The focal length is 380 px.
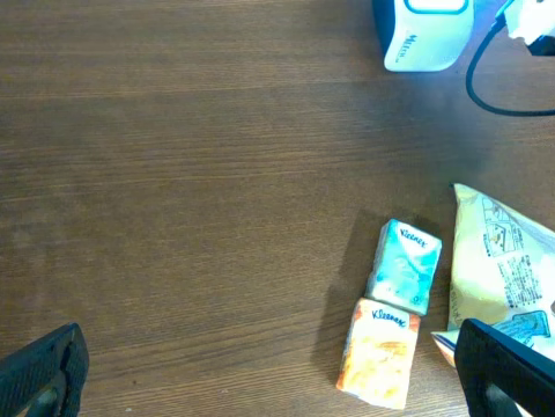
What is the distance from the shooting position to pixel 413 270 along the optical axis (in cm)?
33.1

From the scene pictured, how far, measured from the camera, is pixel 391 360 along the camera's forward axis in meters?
0.305

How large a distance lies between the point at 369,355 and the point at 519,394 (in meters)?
0.251

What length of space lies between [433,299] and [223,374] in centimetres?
20.4

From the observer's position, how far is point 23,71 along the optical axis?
15.27 inches

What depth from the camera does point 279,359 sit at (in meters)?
0.321

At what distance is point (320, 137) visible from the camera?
0.402 meters

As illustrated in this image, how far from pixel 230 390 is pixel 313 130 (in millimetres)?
265

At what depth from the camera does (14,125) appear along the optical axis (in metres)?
0.366

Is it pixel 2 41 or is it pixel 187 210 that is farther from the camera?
pixel 2 41

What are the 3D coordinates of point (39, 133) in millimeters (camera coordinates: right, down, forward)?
(-235, -74, 366)

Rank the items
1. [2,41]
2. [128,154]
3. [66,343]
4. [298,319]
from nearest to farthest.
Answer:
[66,343], [298,319], [128,154], [2,41]

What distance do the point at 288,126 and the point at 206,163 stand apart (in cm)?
9.7

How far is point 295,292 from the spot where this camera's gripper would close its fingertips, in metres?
0.252

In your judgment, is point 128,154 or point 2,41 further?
point 2,41

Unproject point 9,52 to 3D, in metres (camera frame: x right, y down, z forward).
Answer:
(-0.285, -0.166, 0.393)

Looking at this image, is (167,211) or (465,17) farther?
(465,17)

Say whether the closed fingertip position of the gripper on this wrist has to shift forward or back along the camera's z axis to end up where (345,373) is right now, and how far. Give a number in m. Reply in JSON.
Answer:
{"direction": "forward", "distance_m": 0.209}

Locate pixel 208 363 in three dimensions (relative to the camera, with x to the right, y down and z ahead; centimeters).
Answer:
(-5.8, 13.0, 31.4)

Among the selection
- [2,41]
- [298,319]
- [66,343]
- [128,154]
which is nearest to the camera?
[66,343]

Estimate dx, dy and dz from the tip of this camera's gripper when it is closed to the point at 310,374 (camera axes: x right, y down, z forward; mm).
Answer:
(30, 108, 225)

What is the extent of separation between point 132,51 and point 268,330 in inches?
12.97

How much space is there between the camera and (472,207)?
0.357 m

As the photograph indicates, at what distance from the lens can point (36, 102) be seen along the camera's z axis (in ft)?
1.238

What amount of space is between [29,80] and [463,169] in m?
0.470

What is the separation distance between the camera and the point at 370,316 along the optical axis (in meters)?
0.316

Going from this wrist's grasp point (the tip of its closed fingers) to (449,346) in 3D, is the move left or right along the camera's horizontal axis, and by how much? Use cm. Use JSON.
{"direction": "right", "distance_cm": 14.2}
